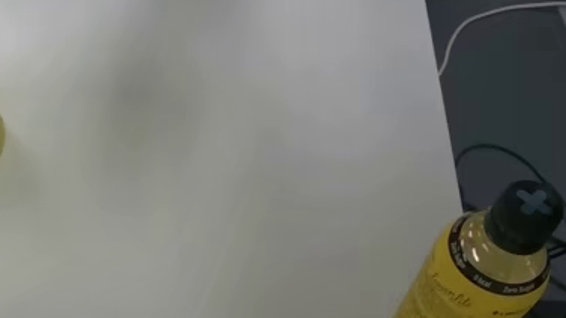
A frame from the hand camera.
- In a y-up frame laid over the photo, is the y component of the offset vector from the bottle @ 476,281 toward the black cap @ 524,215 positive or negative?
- positive
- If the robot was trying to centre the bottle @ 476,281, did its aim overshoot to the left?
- yes
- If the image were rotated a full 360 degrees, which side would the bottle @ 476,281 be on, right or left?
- right
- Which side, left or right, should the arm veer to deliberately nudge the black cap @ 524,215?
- right
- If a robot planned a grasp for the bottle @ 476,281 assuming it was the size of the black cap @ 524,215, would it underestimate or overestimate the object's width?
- underestimate
